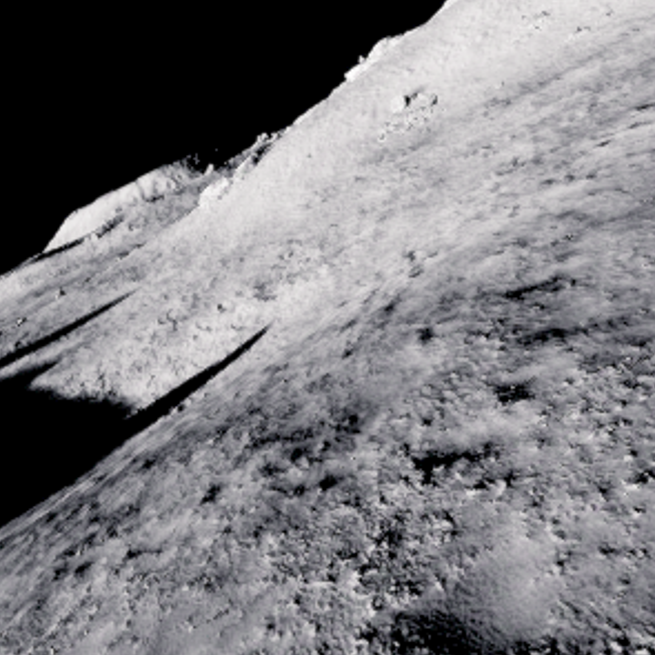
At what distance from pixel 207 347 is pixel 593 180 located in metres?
31.6

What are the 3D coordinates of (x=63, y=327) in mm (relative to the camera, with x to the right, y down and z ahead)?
(-29175, -364, 83176)

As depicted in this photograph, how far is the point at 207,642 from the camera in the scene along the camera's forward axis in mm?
5553

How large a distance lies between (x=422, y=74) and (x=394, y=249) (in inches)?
1772

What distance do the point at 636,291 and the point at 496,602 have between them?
172 inches

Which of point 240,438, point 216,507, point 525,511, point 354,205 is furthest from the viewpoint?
point 354,205

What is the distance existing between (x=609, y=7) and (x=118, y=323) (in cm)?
5084

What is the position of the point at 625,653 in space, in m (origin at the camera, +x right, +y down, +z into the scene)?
(1.41, 1.52, 3.31)

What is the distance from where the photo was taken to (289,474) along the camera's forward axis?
801 centimetres

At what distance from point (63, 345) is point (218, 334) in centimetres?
3692

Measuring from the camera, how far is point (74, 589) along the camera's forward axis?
8735 mm

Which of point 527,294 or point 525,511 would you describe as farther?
point 527,294

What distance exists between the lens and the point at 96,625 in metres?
7.05

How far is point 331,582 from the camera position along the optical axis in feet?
17.6

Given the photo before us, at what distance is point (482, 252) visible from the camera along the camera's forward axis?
14381 mm

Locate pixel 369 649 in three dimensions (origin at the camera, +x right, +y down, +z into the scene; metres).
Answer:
(0.28, 1.92, 4.40)

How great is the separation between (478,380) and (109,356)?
51234 millimetres

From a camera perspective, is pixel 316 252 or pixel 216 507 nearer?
pixel 216 507

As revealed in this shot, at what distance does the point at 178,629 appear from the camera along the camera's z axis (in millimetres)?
6008

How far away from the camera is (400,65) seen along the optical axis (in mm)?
75936

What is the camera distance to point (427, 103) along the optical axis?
64161 millimetres

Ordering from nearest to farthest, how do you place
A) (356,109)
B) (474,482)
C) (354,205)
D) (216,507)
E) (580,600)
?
(580,600) < (474,482) < (216,507) < (354,205) < (356,109)

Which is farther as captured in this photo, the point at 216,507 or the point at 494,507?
the point at 216,507
